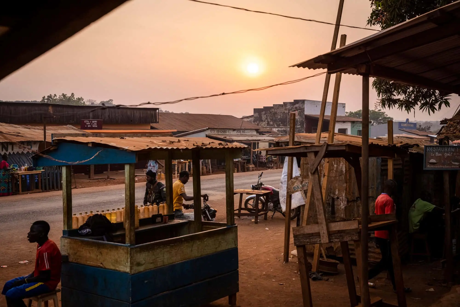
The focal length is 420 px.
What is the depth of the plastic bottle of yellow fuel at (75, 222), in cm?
612.1
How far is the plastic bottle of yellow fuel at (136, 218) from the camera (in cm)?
687.1
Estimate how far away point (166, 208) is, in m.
7.457
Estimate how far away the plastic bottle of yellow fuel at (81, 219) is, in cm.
620.3
